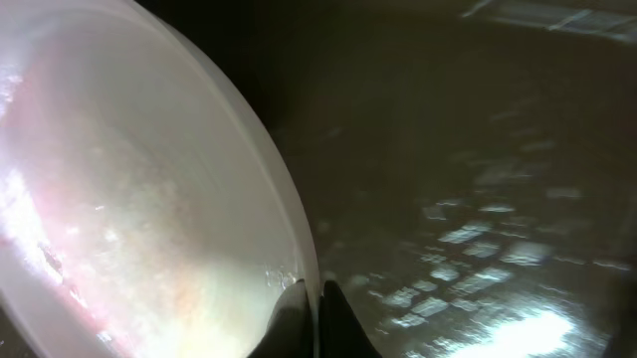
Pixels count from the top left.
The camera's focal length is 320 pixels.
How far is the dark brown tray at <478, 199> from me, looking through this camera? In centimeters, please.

14.9 centimeters

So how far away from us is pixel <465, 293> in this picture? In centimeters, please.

15.7 centimeters

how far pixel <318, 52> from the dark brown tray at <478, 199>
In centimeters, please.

10.1 centimeters

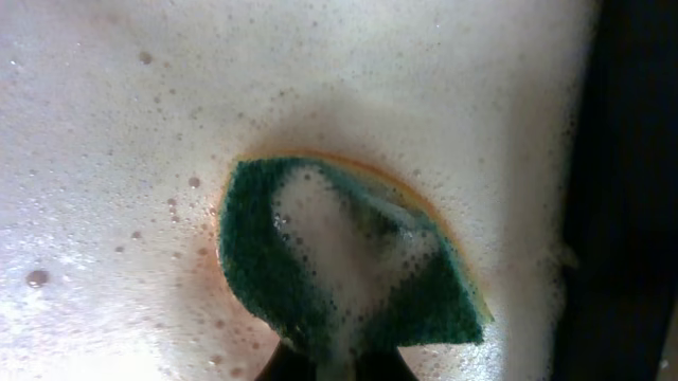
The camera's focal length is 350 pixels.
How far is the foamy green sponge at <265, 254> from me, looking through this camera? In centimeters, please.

8.1 centimeters

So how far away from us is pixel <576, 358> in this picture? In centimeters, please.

10.7 centimeters

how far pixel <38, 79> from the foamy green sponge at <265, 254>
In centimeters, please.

6.5 centimeters

